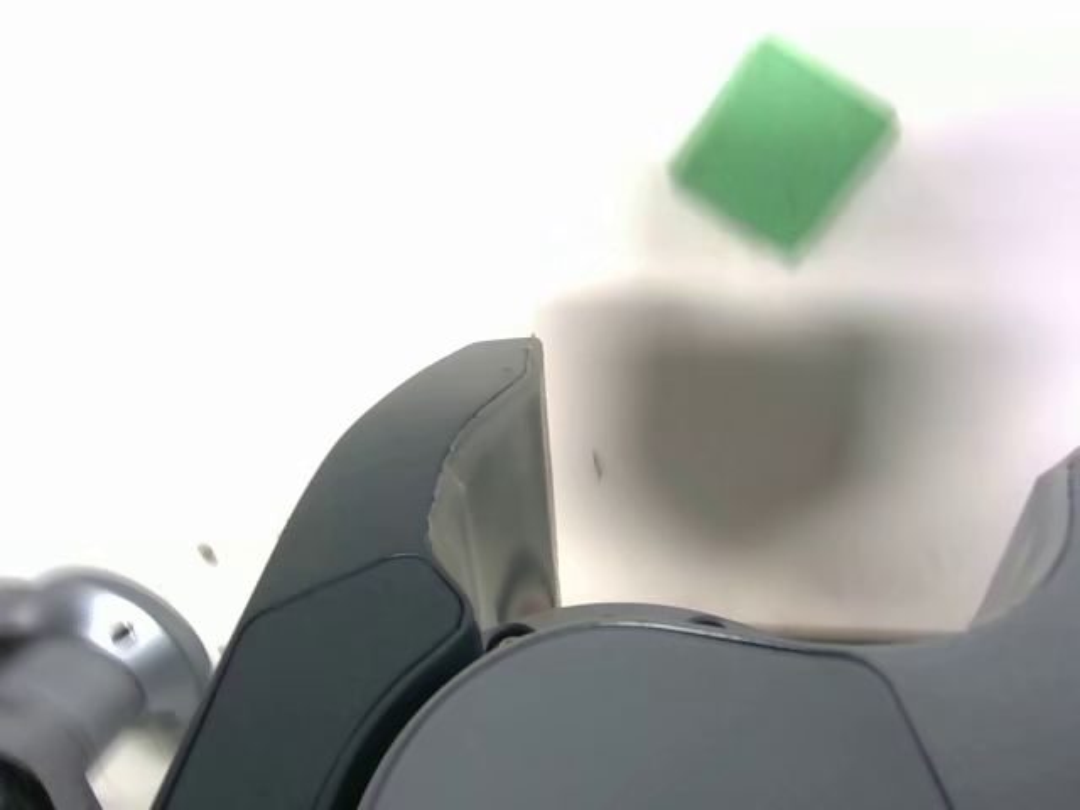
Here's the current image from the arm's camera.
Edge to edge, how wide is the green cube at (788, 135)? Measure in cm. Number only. 3.9
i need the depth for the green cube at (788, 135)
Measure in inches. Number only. 6.2
